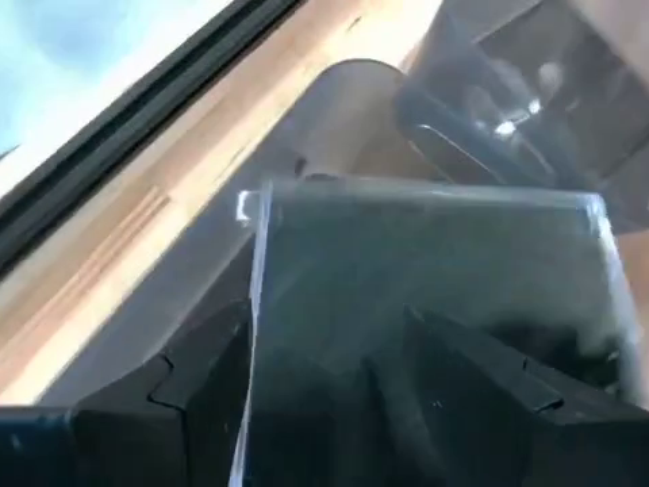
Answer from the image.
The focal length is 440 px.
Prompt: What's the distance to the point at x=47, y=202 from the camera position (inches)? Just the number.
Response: 7.8

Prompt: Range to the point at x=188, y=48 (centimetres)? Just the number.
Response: 23.7

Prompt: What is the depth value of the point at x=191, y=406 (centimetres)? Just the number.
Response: 6.1

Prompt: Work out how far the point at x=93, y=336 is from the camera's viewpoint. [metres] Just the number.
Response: 0.190

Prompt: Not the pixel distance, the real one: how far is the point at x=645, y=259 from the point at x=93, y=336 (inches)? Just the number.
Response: 12.3

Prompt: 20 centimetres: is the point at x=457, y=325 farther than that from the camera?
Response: nope

